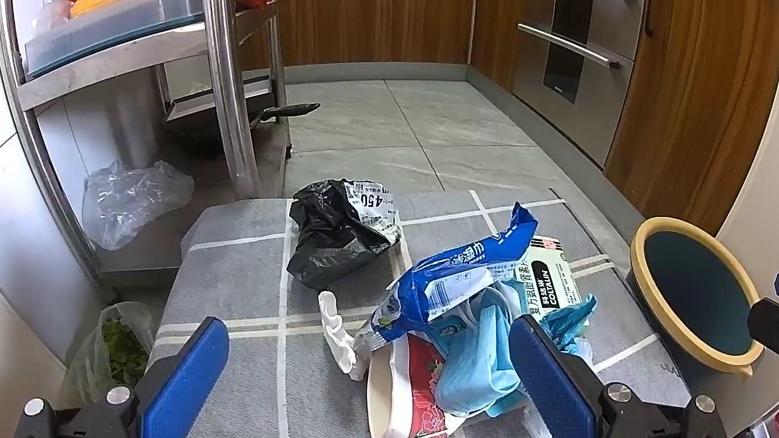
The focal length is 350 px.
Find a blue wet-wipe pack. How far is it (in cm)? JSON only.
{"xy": [412, 301], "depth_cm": 19.7}
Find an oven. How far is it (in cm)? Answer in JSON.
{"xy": [579, 26], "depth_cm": 75.6}
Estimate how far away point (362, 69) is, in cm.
159.1
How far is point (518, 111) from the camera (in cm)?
123.2
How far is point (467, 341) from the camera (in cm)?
23.4
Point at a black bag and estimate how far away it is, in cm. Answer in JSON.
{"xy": [337, 245], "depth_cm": 32.6}
